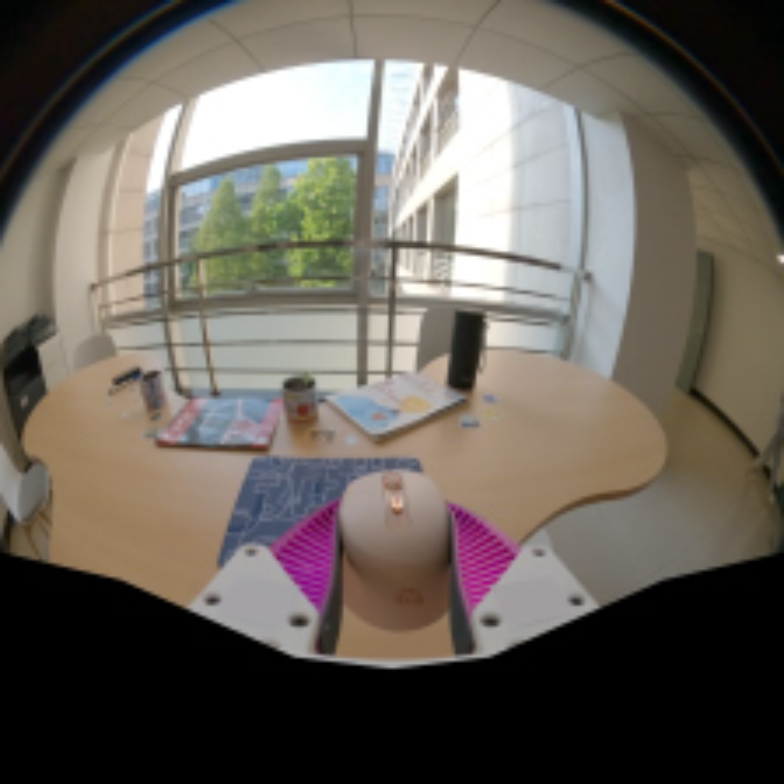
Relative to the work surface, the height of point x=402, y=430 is 0 millimeters.
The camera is 353 millimeters above the work surface.
